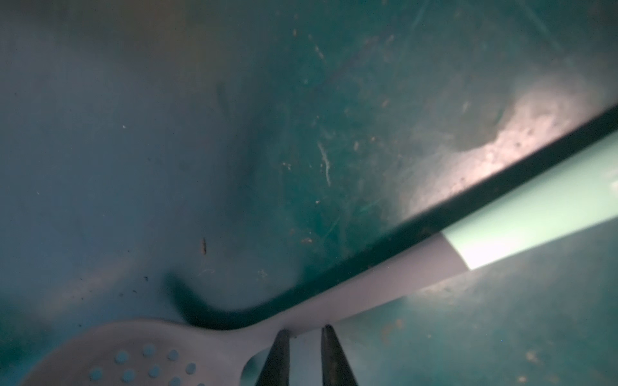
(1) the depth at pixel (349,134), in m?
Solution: That's 0.074 metres.
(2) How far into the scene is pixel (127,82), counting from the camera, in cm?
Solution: Roughly 8.5 centimetres.
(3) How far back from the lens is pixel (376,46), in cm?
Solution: The camera is 6.4 centimetres from pixel (376,46).
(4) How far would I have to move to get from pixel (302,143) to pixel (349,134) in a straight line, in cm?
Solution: About 1.7 centimetres, straight-line.
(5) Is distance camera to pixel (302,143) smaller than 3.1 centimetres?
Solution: No.
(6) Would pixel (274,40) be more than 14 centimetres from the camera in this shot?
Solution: No.
